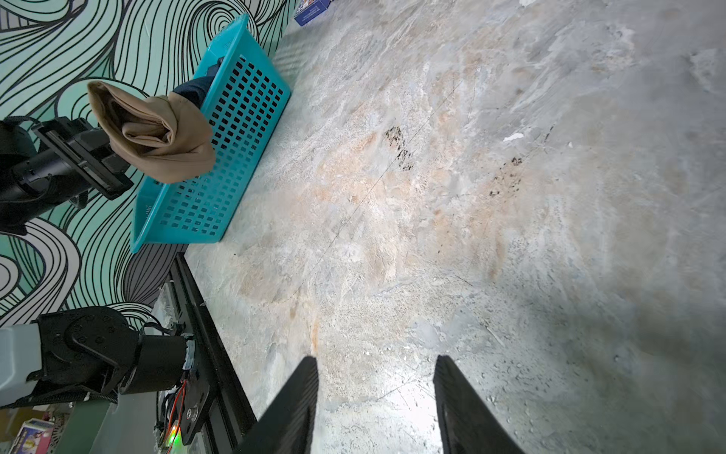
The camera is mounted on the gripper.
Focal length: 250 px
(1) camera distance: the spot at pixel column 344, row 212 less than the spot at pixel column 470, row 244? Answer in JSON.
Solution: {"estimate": false}
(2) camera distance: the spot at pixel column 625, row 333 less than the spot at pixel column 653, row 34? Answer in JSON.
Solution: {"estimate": true}
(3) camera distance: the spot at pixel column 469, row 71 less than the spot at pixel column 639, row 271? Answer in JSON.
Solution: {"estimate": false}
